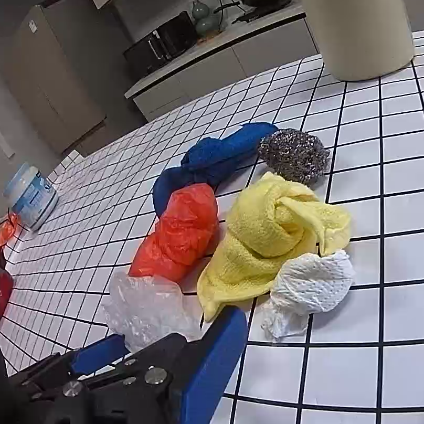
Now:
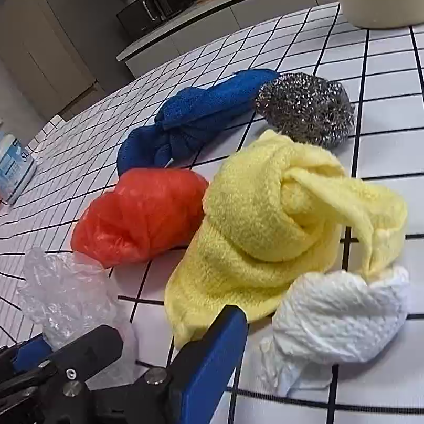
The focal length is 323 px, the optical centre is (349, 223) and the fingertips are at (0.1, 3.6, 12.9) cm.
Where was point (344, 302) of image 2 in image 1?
[308, 269]
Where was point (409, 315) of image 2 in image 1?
[355, 285]
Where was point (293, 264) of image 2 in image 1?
[284, 257]
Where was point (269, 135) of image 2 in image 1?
[268, 175]
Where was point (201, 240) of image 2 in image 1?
[224, 245]
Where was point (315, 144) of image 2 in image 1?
[298, 181]
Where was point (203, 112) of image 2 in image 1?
[220, 157]
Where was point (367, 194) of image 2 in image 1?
[327, 211]
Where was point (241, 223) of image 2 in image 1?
[251, 231]
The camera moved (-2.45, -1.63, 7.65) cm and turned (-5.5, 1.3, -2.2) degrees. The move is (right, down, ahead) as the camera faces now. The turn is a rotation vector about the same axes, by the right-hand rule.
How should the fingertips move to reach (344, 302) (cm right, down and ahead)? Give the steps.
Match in image 1: (308, 269)
Lens distortion: small
Without the rotation = (308, 269) rotated by (5.5, -1.3, 2.2) degrees = (300, 236)
Disparity in y = 236 − 302 = -66 px
Pixels from centre = 236 − 223 = 13 px
Depth = (focal length × move down − pixels from centre × move ahead) ÷ disparity = (323 × (-1.63) − 13 × 7.65) ÷ (-66) = (-526.49 − 99.45) ÷ (-66) = -625.94 ÷ (-66) = 9.5 cm
Right of the camera = (x − centre x) × depth ÷ focal length = (344 − 349) × 9.5 ÷ 323 = -0.1 cm
Down from the camera = (y − centre y) × depth ÷ focal length = (302 − 223) × 9.5 ÷ 323 = 2.3 cm
Offset = (right, down, depth) − fingertips = (-0.1, 2.3, 9.5) − (0.1, 3.6, 12.9) = (-0.2, -1.3, -3.4) cm
Would closing now pinch that exact spot? no
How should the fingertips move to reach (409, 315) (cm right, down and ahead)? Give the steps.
Match in image 1: (355, 285)
Lens distortion: small
Without the rotation = (355, 285) rotated by (5.5, -1.3, 2.2) degrees = (346, 253)
Disparity in x = 346 − 409 = -63 px
Pixels from centre = 346 − 349 = -3 px
Depth = (focal length × move right − pixels from centre × move ahead) ÷ disparity = (323 × (-2.45) − (-3) × 7.65) ÷ (-63) = (-791.35 − (-22.95)) ÷ (-63) = -768.4 ÷ (-63) = 12.2 cm
Right of the camera ≈ 2.4 cm
Down from the camera ≈ 3.6 cm
Offset = (right, down, depth) − fingertips = (2.4, 3.6, 12.2) − (0.1, 3.6, 12.9) = (2.3, 0.0, -0.7) cm
Would closing now pinch that exact spot? maybe
